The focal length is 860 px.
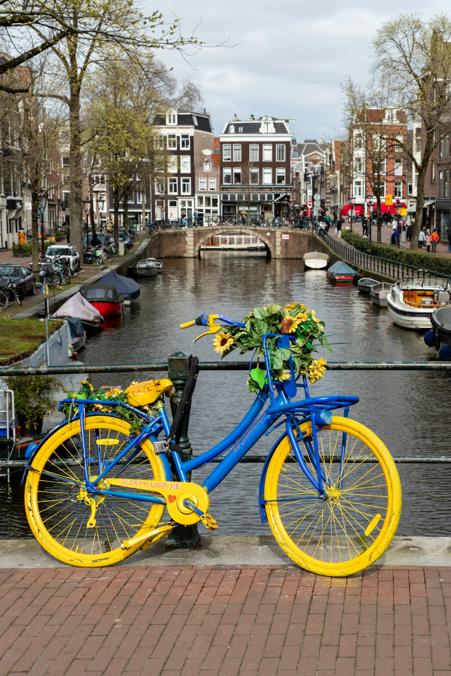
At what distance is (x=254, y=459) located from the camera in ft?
15.3

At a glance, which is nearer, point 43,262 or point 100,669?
point 100,669

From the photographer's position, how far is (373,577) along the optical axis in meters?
4.16

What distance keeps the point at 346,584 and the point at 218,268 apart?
56.0 metres

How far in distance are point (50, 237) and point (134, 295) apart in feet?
84.9

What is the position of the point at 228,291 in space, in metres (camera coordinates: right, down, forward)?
(0.17, -2.33, 43.25)

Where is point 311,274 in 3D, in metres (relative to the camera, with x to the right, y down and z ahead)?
(5.50, -4.06, 54.81)

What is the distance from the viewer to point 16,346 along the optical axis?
16.5m

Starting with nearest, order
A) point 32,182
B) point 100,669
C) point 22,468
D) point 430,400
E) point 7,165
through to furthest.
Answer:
point 100,669 < point 22,468 < point 430,400 < point 32,182 < point 7,165

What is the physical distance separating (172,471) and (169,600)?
0.74m

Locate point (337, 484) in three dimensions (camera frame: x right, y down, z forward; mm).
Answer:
(572, 746, 4367)

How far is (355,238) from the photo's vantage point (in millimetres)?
57844

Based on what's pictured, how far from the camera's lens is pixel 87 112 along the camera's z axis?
42.3 meters

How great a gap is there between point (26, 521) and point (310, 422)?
26.3ft

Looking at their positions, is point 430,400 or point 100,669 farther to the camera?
point 430,400

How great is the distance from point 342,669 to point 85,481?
1.79 m

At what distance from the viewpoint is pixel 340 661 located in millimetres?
3410

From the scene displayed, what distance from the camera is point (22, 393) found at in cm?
1279

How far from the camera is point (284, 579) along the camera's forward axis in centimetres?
418

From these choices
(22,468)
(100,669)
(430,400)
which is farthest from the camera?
(430,400)

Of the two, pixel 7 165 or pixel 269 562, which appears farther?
pixel 7 165

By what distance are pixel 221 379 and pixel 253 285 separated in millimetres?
26225

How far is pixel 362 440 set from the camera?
4125 millimetres
